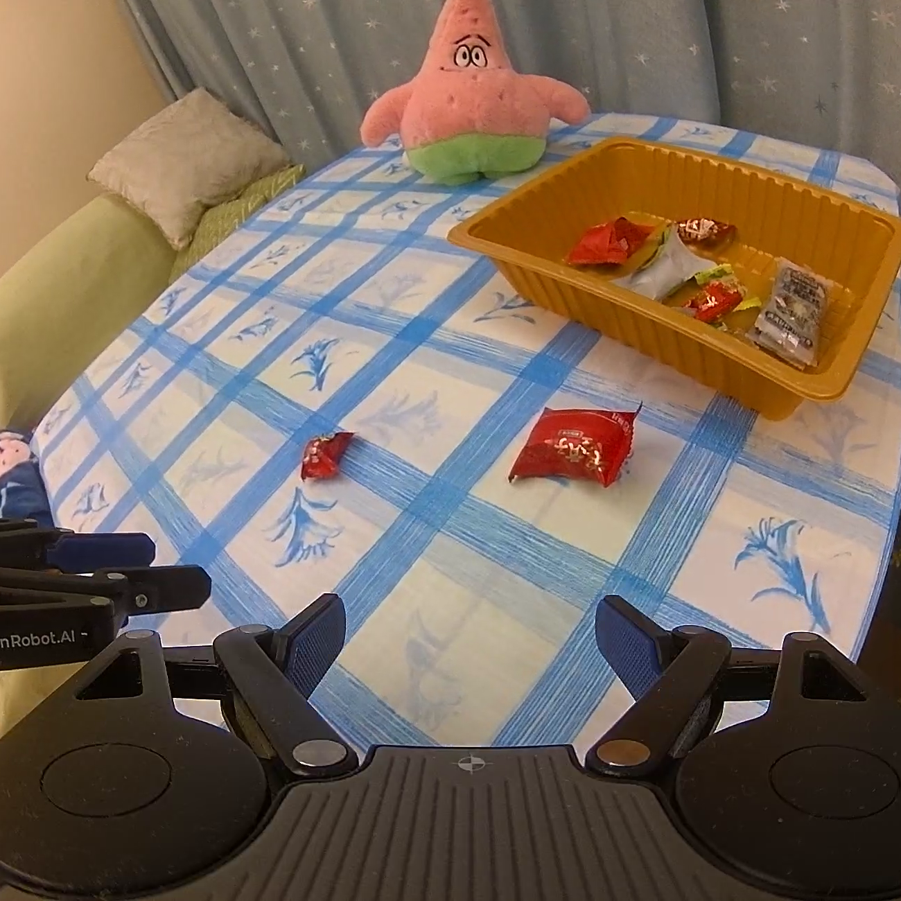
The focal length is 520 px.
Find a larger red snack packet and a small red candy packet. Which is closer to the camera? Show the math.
Larger red snack packet: pixel (574, 445), depth ≈ 24.9 cm
Small red candy packet: pixel (325, 455), depth ≈ 30.9 cm
Depths: 24.9 < 30.9
Closer: larger red snack packet
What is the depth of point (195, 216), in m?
1.064
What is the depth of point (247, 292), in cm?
51.6
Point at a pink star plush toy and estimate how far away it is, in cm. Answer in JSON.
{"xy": [475, 104], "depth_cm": 43.0}
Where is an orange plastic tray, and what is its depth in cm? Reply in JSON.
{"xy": [811, 378], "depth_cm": 19.3}
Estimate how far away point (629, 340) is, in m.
0.310
